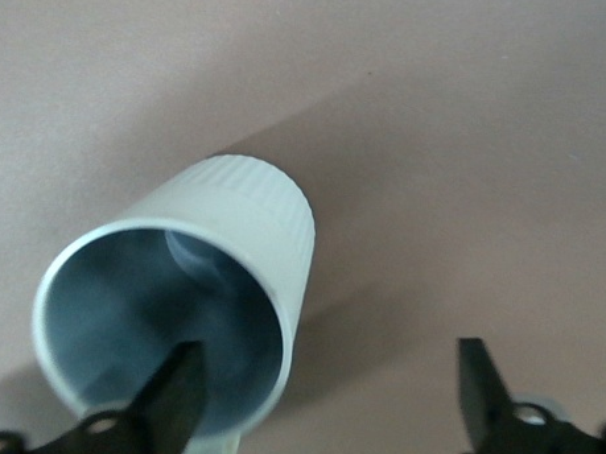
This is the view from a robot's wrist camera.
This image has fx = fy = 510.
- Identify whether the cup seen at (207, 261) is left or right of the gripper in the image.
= left
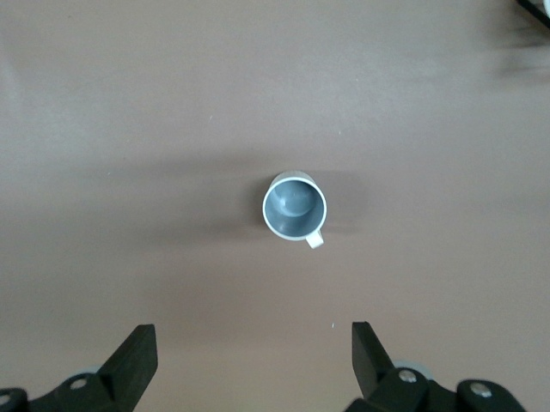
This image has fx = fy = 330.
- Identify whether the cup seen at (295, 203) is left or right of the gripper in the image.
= right
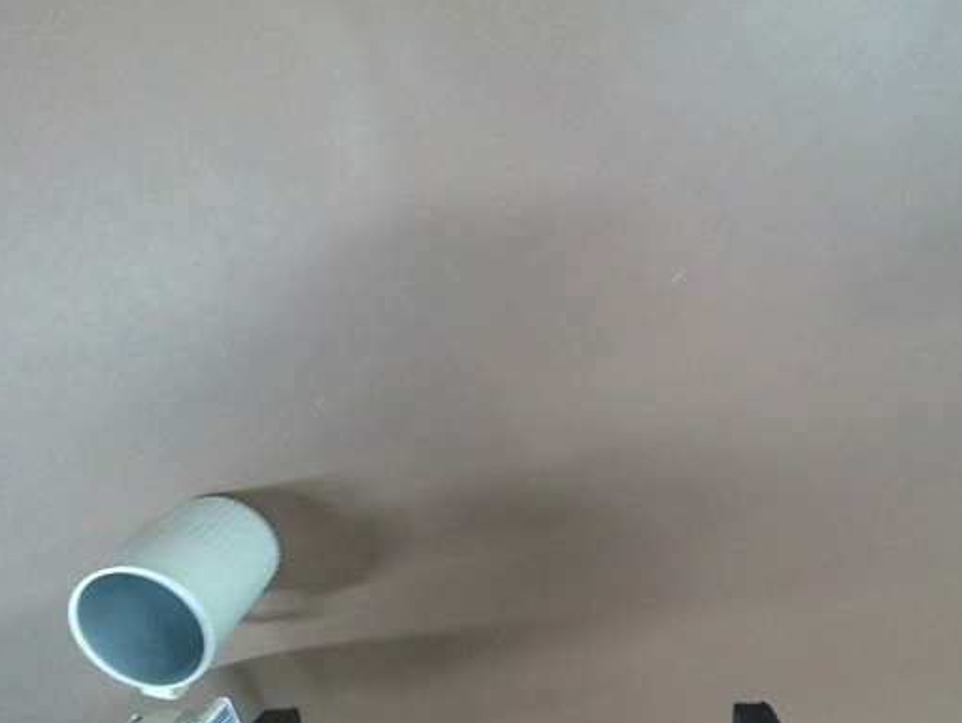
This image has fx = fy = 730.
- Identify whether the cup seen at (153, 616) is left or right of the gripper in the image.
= left
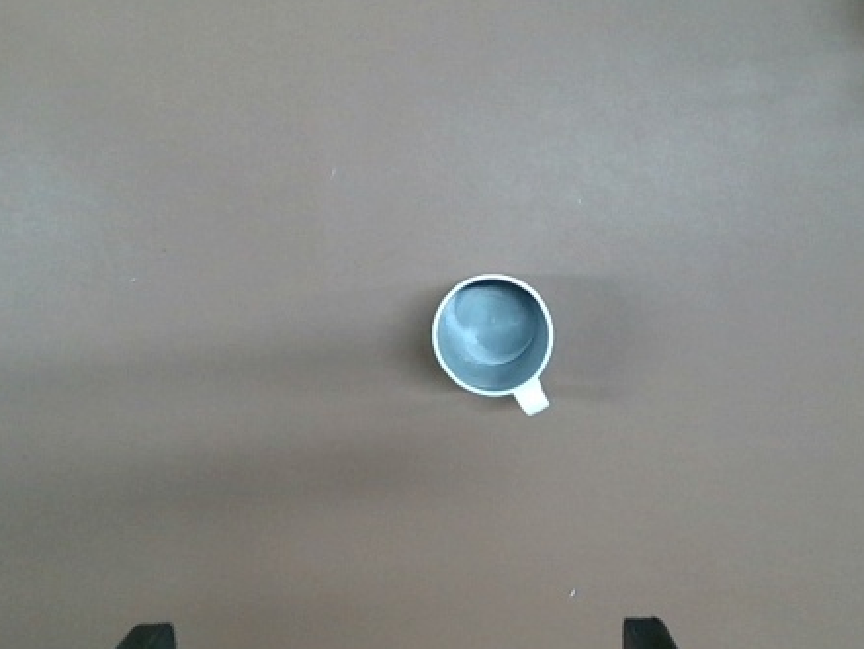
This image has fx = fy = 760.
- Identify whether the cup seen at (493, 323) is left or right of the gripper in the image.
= right
